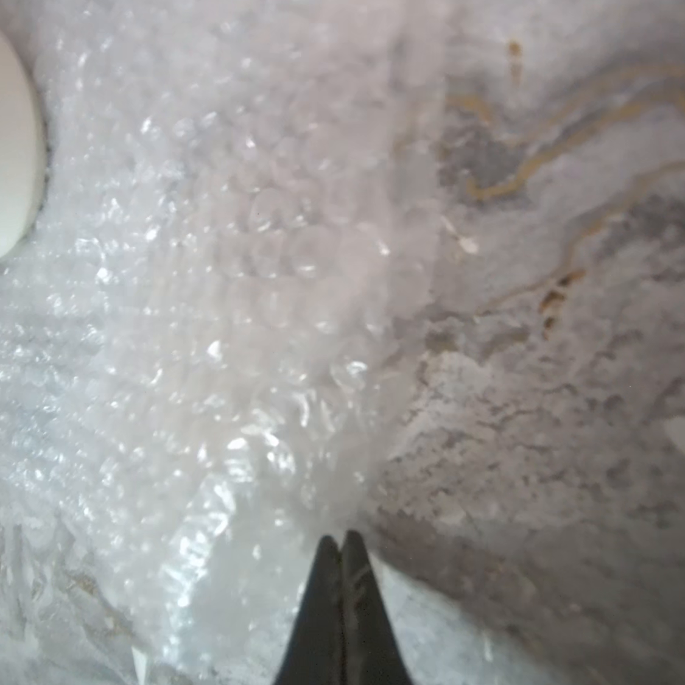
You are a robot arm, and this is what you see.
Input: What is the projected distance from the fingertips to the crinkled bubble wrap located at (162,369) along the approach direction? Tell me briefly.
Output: 4.8 centimetres ahead.
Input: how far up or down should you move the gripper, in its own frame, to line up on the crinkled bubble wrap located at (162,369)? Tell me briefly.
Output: You need 1.8 centimetres up.
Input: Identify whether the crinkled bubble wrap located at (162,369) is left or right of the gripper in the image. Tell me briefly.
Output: left
